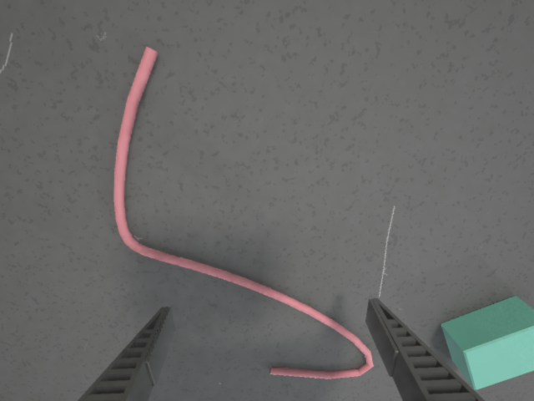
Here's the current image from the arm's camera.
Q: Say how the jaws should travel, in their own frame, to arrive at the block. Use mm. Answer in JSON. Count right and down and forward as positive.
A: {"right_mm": 104, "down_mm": 26, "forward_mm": 7}
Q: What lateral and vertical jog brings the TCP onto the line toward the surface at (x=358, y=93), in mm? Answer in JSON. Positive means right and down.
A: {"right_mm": 32, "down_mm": -80}
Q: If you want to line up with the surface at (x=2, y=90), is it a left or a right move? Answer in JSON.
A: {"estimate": "left"}
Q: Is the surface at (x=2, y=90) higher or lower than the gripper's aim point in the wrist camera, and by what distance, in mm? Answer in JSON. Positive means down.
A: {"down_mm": -81}
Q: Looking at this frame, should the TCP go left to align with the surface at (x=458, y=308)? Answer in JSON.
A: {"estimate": false}
